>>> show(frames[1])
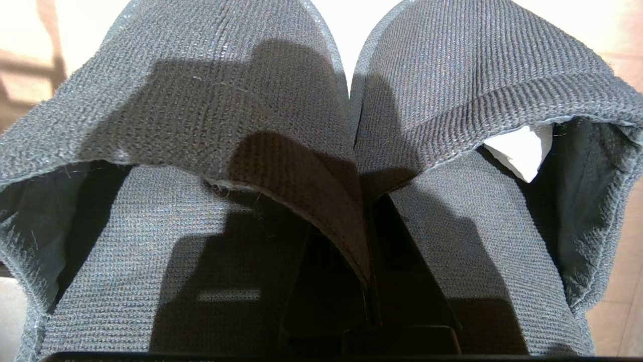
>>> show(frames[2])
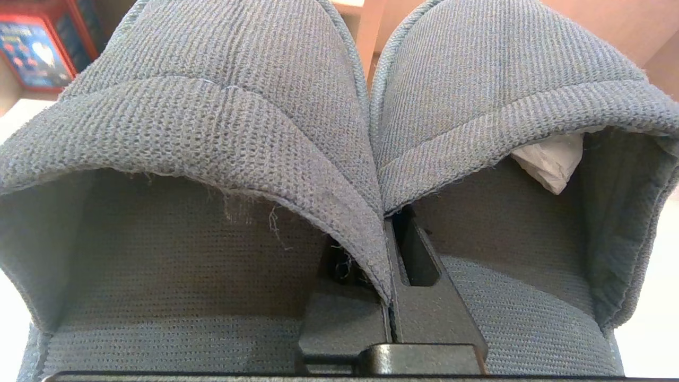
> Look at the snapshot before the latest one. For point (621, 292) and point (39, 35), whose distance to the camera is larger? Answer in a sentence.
The farther one is point (621, 292).
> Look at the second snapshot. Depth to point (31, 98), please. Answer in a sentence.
The depth is 827mm.
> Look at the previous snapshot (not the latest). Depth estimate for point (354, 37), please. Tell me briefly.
Approximately 458mm.
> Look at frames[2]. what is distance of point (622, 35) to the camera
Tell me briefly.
1219mm.
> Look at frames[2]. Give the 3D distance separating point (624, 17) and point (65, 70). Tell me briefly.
Straight line: 1697mm.
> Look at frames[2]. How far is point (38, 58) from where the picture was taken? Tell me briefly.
774mm or so.
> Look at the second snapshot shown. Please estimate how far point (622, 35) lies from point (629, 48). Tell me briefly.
About 73mm apart.
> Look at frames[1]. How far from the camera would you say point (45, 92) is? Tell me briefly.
Close to 469mm.
